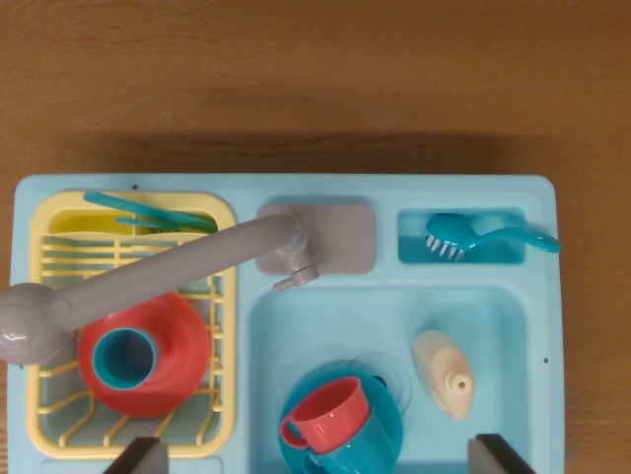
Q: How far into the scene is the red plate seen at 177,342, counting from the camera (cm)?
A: 46.6 cm
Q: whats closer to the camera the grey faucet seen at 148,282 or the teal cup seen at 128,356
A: the grey faucet
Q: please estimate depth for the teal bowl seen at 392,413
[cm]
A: 46.9 cm
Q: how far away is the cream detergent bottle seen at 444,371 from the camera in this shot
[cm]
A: 40.2 cm
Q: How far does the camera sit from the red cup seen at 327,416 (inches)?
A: 16.7 in
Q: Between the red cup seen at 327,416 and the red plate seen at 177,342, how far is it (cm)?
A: 13.0 cm
